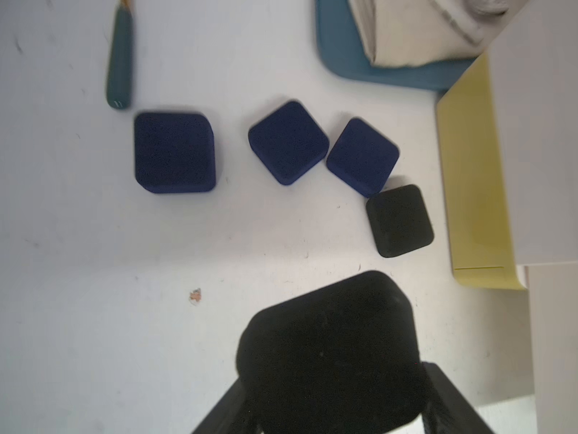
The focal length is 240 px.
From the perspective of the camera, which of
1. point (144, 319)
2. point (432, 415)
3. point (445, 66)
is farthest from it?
point (445, 66)

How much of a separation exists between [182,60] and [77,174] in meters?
0.13

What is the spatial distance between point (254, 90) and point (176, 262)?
172 mm

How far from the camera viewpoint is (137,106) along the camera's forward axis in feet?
0.83

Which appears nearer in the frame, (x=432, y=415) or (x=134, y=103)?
(x=432, y=415)

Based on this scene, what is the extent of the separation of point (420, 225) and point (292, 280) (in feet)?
0.45

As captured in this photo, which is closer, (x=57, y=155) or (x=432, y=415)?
(x=432, y=415)

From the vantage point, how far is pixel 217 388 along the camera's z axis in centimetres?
20.7

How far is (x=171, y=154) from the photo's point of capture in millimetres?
227

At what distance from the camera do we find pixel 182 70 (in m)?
0.26

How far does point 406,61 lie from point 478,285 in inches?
8.86

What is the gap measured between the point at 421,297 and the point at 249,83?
0.884ft

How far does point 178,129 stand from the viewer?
0.23m

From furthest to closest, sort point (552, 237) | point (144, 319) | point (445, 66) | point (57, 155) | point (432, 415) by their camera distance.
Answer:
1. point (445, 66)
2. point (57, 155)
3. point (144, 319)
4. point (552, 237)
5. point (432, 415)

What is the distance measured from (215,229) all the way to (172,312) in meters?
0.07

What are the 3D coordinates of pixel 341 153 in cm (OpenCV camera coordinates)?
(5.4, -5.8, 23.7)

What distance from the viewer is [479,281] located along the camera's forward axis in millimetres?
195

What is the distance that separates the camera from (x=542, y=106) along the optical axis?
0.14 meters

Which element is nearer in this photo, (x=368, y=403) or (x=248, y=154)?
(x=368, y=403)

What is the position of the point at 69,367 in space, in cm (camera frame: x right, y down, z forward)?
(-16.3, 10.8, 20.9)

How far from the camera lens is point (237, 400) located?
0.07 metres

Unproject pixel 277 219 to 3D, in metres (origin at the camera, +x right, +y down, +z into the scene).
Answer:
(-0.008, 0.004, 0.235)

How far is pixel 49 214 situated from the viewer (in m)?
0.23
